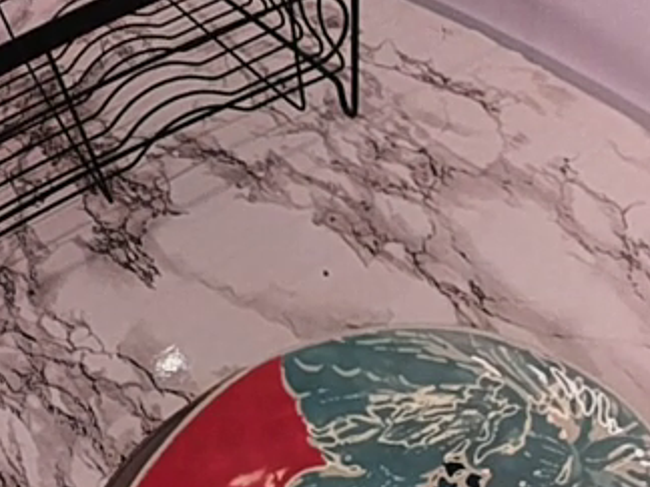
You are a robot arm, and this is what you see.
depth difference (the surface at (293, 91) farther than the surface at (376, 451)) ... 24.0 cm.
the surface at (205, 91) distance from the surface at (171, 373) ... 24.3 cm.
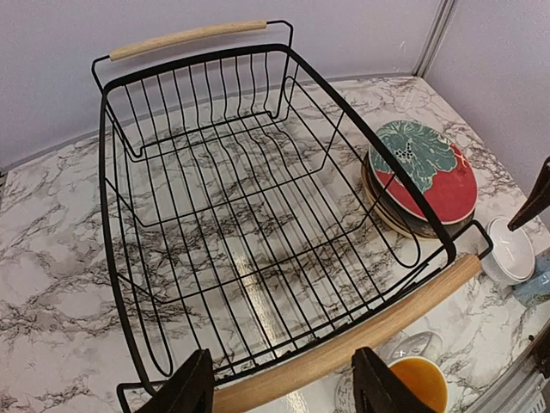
depth difference (the surface at (276, 102) farther than the surface at (485, 259)) ... 21.0 cm.
the surface at (276, 102) distance from the surface at (164, 156) ... 25.9 cm.
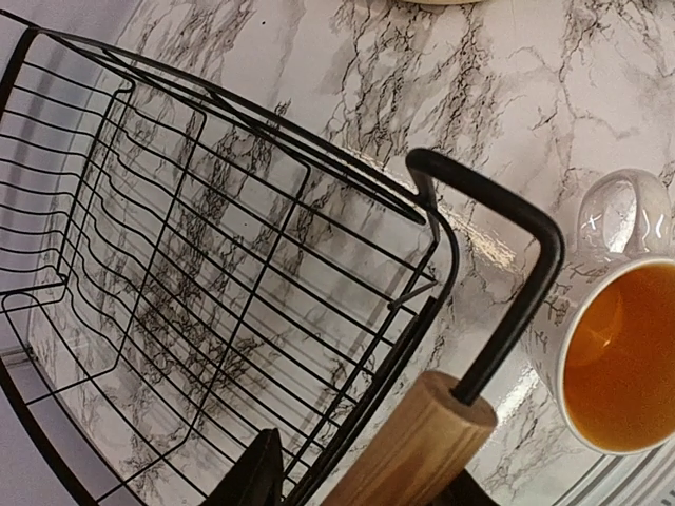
depth difference (the surface at (152, 279) farther than the surface at (303, 259)) ... 5.6 cm.
the surface at (569, 324) distance from the surface at (580, 160) ... 15.5 cm.
